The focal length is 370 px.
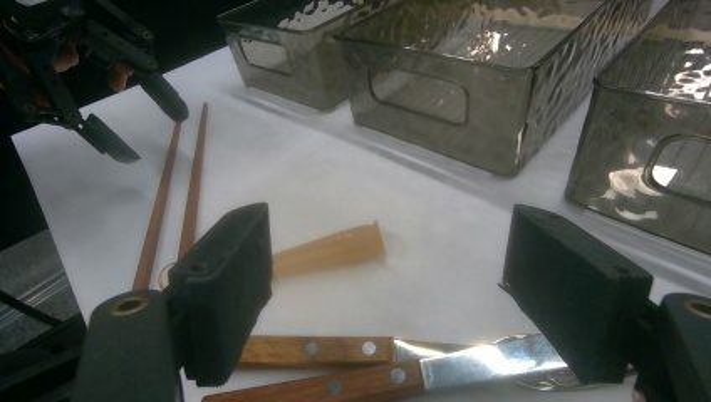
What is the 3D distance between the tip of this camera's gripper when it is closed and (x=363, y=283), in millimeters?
97

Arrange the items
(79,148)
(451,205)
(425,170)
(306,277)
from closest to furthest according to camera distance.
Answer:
1. (306,277)
2. (451,205)
3. (425,170)
4. (79,148)

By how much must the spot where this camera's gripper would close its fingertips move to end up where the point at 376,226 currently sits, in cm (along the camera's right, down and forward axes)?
(0.4, 0.9, 10.2)

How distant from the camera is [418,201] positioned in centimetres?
24.1

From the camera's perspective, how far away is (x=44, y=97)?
0.243 m

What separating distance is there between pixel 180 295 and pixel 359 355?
111 mm

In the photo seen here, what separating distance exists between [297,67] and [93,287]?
0.770 ft

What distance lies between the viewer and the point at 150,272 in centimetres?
23.4

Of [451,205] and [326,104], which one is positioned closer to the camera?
[451,205]

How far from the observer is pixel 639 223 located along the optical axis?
0.191 metres

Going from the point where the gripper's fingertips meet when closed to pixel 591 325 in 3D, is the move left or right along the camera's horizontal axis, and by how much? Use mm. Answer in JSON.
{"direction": "right", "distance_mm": 37}

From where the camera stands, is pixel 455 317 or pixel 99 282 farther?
pixel 99 282

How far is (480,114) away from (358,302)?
0.439 feet

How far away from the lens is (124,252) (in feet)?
0.829

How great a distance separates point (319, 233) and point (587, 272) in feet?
0.583

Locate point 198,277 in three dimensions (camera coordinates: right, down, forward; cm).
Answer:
(-2.8, 1.4, 6.5)

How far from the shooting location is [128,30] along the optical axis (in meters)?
0.274

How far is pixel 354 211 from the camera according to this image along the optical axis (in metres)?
0.244

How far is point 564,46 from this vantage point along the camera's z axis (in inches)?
8.15

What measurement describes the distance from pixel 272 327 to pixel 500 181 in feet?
0.553

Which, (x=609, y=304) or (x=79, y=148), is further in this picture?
(x=79, y=148)

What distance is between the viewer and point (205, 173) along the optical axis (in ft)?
1.008

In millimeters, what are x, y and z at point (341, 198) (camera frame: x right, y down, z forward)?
(-10, -2, 255)

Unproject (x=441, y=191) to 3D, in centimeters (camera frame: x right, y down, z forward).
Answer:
(5.8, -0.6, 24.5)

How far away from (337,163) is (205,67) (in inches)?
12.47

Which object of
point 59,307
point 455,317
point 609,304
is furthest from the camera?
point 59,307

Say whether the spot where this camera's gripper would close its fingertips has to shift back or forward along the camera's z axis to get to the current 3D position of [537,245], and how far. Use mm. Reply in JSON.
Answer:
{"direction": "back", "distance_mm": 26}
